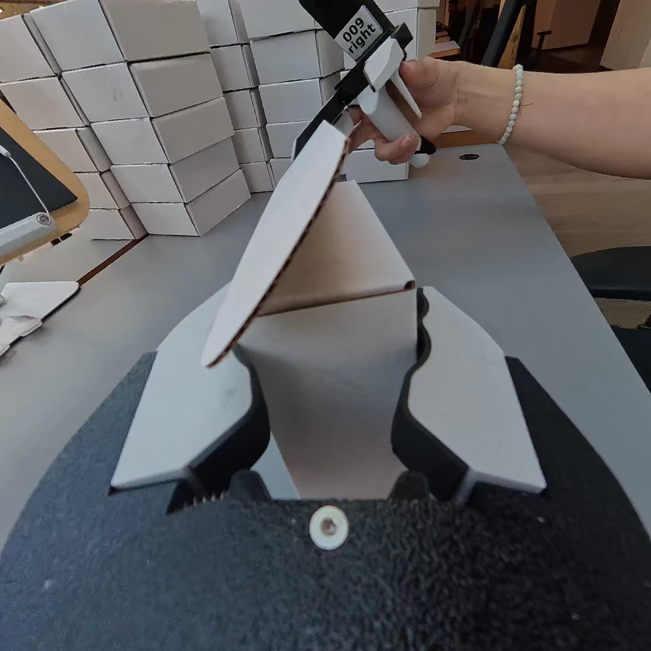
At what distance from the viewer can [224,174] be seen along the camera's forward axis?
0.507 metres

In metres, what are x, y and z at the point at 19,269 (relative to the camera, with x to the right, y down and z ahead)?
(-0.474, -0.089, 0.498)

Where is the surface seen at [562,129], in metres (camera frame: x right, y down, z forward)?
(0.241, -0.200, 0.304)

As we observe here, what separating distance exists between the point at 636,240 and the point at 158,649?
7.103 feet

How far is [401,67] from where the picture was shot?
0.273m

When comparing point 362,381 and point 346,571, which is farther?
point 362,381

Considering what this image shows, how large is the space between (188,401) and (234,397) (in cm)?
1.1

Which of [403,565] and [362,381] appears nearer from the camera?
[403,565]

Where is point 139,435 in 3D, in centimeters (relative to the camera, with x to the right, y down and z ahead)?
(-3.9, 2.3, 6.9)

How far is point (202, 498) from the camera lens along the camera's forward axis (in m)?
0.067

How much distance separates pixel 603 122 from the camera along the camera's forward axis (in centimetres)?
29.2

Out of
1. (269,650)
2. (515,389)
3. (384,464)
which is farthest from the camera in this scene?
(384,464)

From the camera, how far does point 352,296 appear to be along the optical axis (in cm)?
8.5

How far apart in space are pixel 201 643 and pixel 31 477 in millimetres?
271

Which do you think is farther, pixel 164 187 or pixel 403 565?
pixel 164 187

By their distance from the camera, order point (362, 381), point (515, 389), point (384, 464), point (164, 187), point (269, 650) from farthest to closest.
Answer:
point (164, 187), point (384, 464), point (362, 381), point (515, 389), point (269, 650)

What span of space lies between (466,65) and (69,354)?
1.628 ft

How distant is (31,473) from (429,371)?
290mm

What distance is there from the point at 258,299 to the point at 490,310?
26.3 cm

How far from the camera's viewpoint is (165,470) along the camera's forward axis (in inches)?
2.47

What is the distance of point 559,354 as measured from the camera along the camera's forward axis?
230 millimetres

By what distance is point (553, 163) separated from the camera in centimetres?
234.1

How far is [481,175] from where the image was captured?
0.496 m
